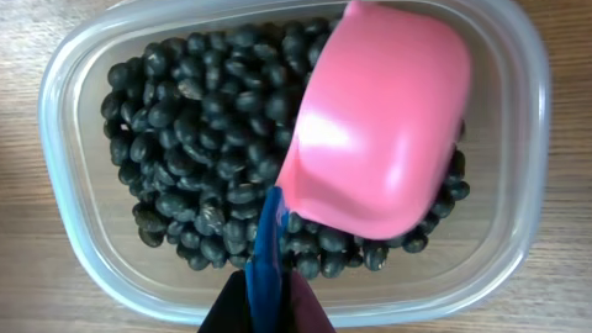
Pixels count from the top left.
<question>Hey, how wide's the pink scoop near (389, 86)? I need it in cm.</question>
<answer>Approx. 4 centimetres</answer>
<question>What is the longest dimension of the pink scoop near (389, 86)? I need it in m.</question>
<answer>Approx. 0.07 metres</answer>
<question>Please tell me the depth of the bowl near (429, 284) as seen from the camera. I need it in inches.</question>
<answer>Approx. 5 inches</answer>
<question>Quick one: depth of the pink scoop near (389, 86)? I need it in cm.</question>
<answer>Approx. 11 centimetres</answer>
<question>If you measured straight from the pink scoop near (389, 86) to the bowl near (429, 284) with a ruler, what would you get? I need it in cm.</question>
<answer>Approx. 8 centimetres</answer>
